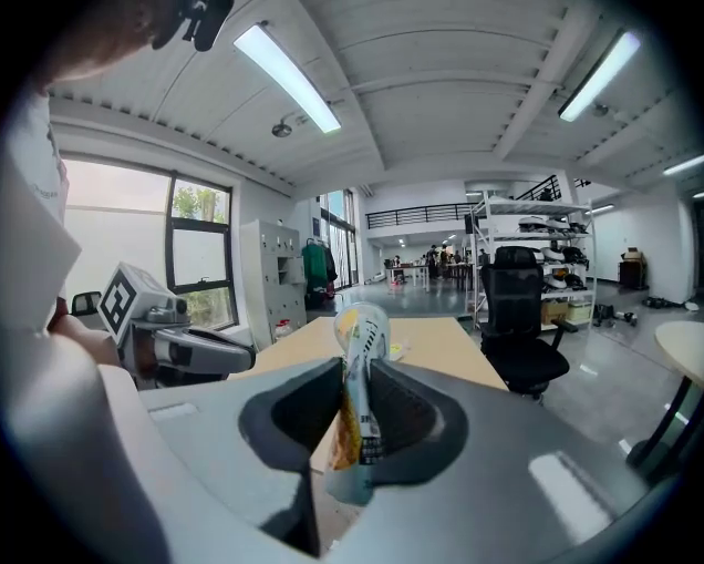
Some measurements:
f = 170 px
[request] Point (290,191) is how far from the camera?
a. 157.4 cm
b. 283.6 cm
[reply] b
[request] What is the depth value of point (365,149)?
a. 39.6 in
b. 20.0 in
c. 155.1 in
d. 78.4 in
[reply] d
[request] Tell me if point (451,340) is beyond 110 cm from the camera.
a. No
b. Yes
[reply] a
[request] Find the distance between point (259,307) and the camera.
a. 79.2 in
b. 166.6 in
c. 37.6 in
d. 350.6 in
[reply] a
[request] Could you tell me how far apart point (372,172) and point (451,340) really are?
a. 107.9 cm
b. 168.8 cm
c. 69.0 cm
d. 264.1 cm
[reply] d
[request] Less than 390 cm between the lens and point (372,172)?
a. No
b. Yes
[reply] b
